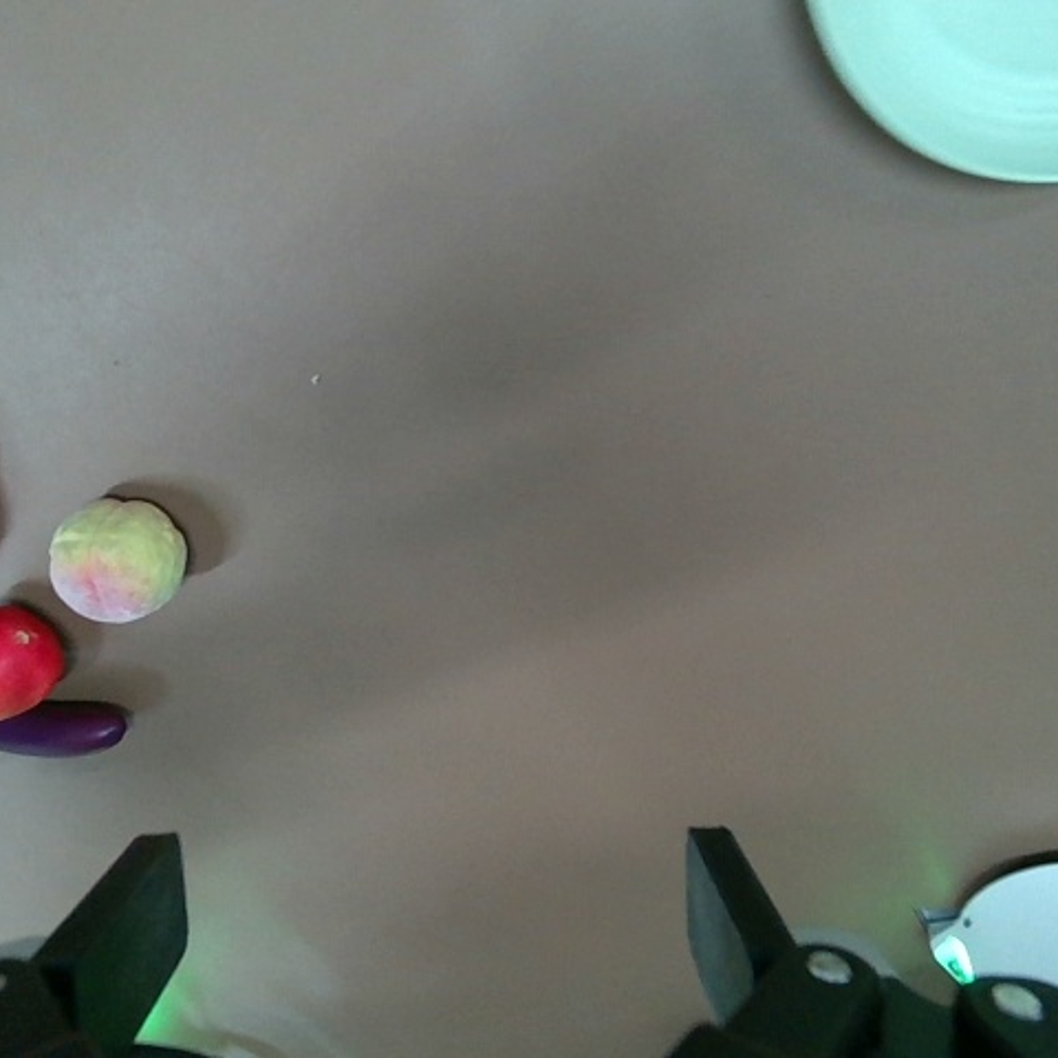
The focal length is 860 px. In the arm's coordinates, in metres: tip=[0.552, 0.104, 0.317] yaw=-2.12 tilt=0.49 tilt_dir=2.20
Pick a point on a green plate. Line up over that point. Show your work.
Green plate: pixel (1017, 78)
Going straight down, the gripper lands at: (589, 312)
Gap right in the picture ≈ 0.166 m
Gap up in the picture ≈ 0.108 m
Picture right, in the arm's axes = (cos(yaw), sin(yaw)) = (cos(-2.12), sin(-2.12)) = (-0.522, -0.853)
Picture up, in the arm's axes = (-sin(yaw), cos(yaw)) = (0.853, -0.522)
Move = gap right × picture right + gap up × picture up = 0.166 × (-0.522, -0.853) + 0.108 × (0.853, -0.522) = (0.005, -0.198) m
Goal = tip + move = (0.552, 0.104) + (0.005, -0.198) = (0.557, -0.094) m
Length of the move = √(0.005² + (-0.198)²) = 0.198 m
Already lined up (within 0.02 m)? 0.198 ≥ 0.02, so no
